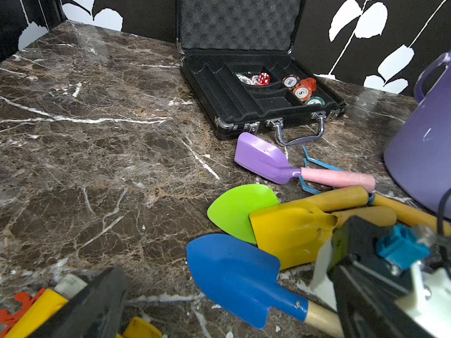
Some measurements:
To center the red die at x=264, y=77 on the tool axis, the gripper moves 76 mm right and 18 mm up.
The lateral move that lines the hand up with the green spade at x=245, y=199 is 21 mm right.
The camera sees the red die at x=264, y=77 at a depth of 452 mm.
Measured left/right from the fingertips, the yellow spade at x=292, y=227 sits 70 mm right.
The green spade at x=245, y=199 lies at roughly 263 mm from the camera.
The approach-axis offset between the TCP and the yellow spade at x=292, y=227 is 115 mm.
